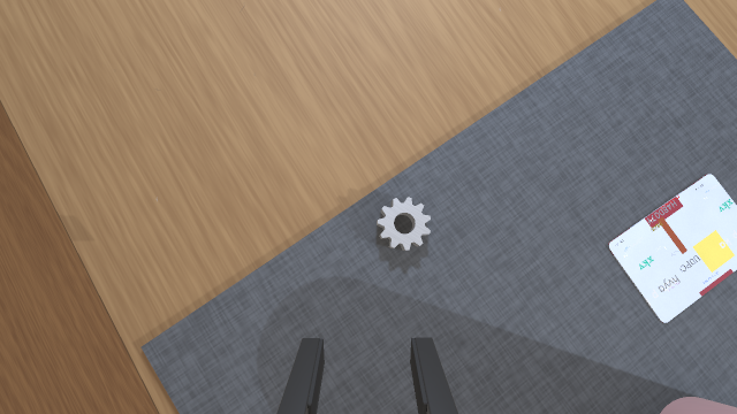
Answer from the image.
**Question:** Is the gear on the left or right of the gripper as seen in the photo?
**Answer:** right

**Question:** Is the card leftwards compared to the claw? Answer yes or no.
**Answer:** no

**Question:** Find: distance between gripper tips and the spot at <294, 273>.
**Answer:** 8.6 centimetres

